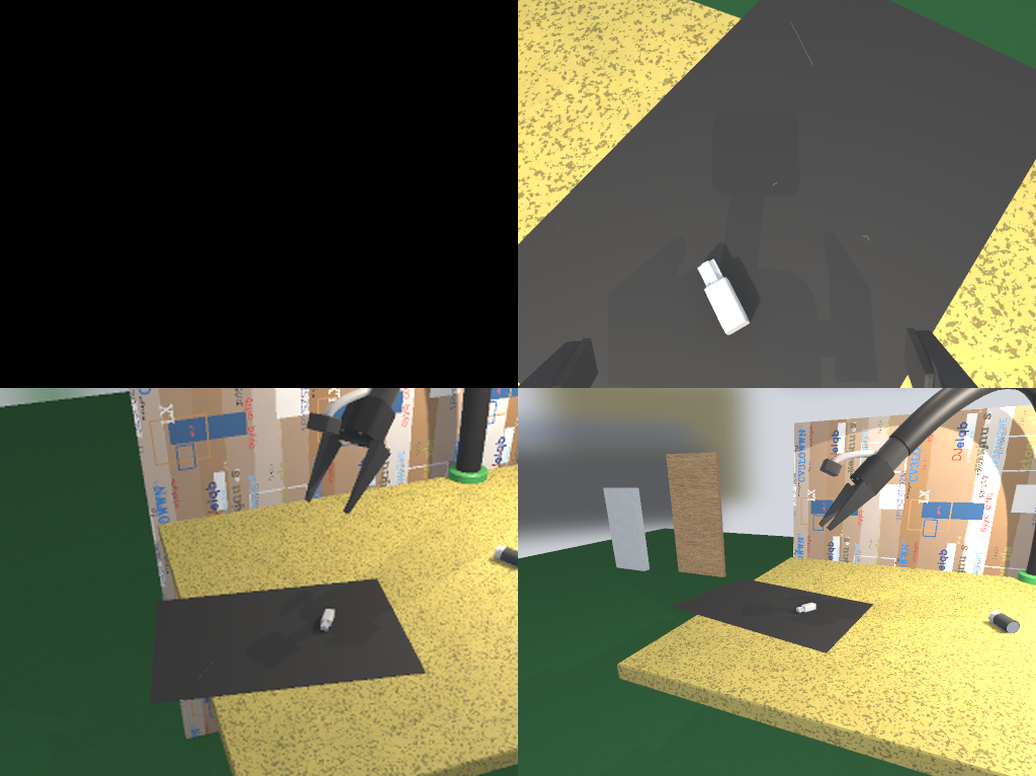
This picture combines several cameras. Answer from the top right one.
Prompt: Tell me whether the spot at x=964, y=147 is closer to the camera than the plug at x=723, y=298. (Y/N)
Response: N.

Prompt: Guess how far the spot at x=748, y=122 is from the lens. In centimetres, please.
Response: 33.6 cm.

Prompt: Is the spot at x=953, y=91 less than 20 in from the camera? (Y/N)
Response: Y.

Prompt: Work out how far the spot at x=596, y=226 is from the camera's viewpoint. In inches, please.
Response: 12.3 in.

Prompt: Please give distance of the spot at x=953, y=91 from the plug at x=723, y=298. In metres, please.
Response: 0.227 m.

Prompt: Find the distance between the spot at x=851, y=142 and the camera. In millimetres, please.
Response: 322 mm.

